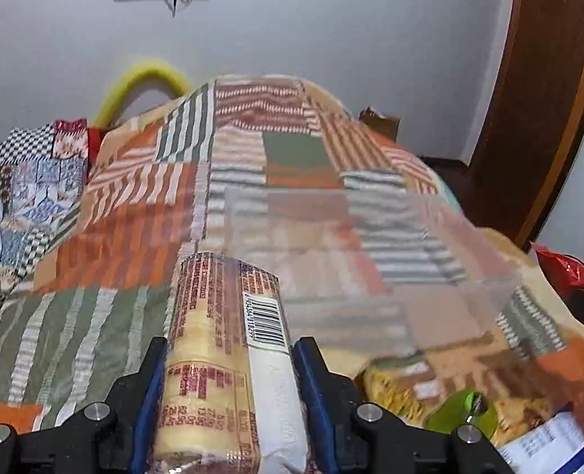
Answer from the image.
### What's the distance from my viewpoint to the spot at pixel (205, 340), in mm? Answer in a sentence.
Along the camera's viewing axis, the spot at pixel (205, 340) is 99mm out.

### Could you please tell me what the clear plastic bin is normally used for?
It is normally used for storing or carrying things.

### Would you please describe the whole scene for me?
A gripper with dark fingers is around a clear container with brownish contents and a barcode label. Behind it, a translucent plastic bin and some small colourful items rest on a patterned patchwork cover. A pale wall and some dark brown wood are in the background.

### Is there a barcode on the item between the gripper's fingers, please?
Yes, there is a barcode on it.

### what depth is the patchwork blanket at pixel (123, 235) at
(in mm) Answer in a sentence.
From where the picture was taken, the patchwork blanket at pixel (123, 235) is about 376mm away.

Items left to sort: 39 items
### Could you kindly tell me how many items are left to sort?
39 items

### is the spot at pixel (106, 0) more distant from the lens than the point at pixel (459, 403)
Yes

